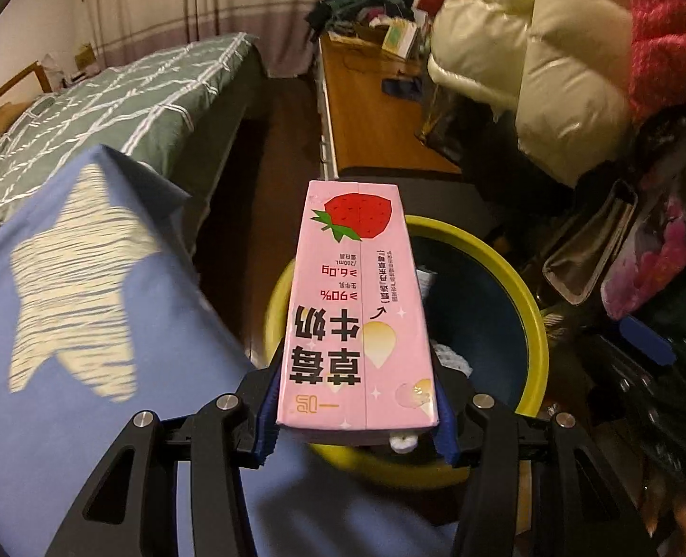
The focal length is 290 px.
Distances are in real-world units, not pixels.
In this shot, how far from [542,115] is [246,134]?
5.978 ft

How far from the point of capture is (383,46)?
3.835ft

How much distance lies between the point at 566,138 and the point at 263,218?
120.5 cm

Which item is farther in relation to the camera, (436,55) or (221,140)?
(221,140)

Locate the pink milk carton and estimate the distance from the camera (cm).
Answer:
(356, 314), 10.2 cm

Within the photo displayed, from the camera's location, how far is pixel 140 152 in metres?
0.510

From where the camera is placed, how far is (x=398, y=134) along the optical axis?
0.604 m

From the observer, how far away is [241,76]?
1178 millimetres

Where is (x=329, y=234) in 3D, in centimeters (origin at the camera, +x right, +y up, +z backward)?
(-0.6, 1.9, -12.4)

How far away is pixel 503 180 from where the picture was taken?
350 millimetres

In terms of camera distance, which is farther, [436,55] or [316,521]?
[436,55]

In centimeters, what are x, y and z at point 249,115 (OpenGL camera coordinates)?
(-68.0, 117.1, -178.9)

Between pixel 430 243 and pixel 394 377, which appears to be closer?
pixel 394 377

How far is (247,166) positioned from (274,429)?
1597mm

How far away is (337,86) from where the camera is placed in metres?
0.762

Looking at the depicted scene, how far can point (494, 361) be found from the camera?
26.3 centimetres

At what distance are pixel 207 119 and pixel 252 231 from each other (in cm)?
51.4

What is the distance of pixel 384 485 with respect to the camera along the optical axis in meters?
0.146
